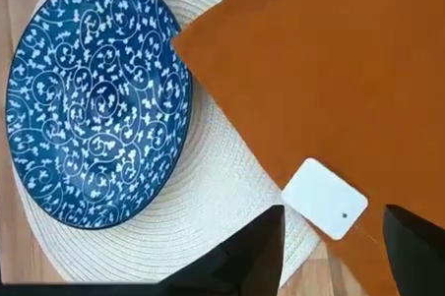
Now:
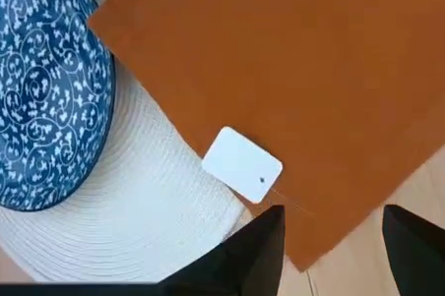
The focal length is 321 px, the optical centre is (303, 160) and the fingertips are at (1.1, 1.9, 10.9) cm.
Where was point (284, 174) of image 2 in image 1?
[368, 211]
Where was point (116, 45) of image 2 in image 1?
[198, 68]
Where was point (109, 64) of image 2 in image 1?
[186, 84]
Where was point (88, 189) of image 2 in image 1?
[151, 210]
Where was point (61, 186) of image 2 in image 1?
[122, 205]
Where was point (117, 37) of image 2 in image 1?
[199, 60]
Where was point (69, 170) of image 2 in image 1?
[131, 189]
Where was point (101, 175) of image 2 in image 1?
[164, 196]
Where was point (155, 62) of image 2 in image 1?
[236, 86]
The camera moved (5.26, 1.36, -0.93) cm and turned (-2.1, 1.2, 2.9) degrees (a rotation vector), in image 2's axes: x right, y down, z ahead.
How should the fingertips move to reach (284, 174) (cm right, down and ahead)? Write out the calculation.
Match in image 1: (368, 211)
Lens distortion: small
With the camera's turn undone = (368, 211) rotated by (2.1, -1.2, -2.9) degrees = (363, 196)
Shift in x = 363 - 284 = 79 px
Pixels from centre = 363 - 303 = 60 px
Depth = (focal length * move right - pixels from centre * move ahead) / shift = (321 * 5.26 - 60 * (-0.93)) / 79 = (1688.46 - (-55.8)) / 79 = 1744.26 / 79 = 22.1 cm
Right of the camera = (x - centre x) * depth / focal length = (284 - 303) * 22.1 / 321 = -1.3 cm
Down from the camera = (y - centre y) * depth / focal length = (174 - 160) * 22.1 / 321 = 1.0 cm
From the fingertips = (right, down, depth) - fingertips = (-1.3, 1.0, 22.1) - (1.1, 1.9, 10.9) = (-2.4, -0.9, 11.2) cm
Between the fingers? no
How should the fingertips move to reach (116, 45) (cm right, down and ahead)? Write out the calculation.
Match in image 1: (198, 68)
Lens distortion: small
With the camera's turn undone = (198, 68) rotated by (2.1, -1.2, -2.9) degrees = (184, 60)
Shift in x = 184 - 116 = 68 px
Pixels from centre = 184 - 303 = -119 px
Depth = (focal length * move right - pixels from centre * move ahead) / shift = (321 * 5.26 - (-119) * (-0.93)) / 68 = (1688.46 - 110.67) / 68 = 1577.79 / 68 = 23.2 cm
Right of the camera: about -13.7 cm
Down from the camera: about -8.4 cm
From the fingertips = (right, down, depth) - fingertips = (-13.7, -8.4, 23.2) - (1.1, 1.9, 10.9) = (-14.8, -10.3, 12.3) cm
Between the fingers? no
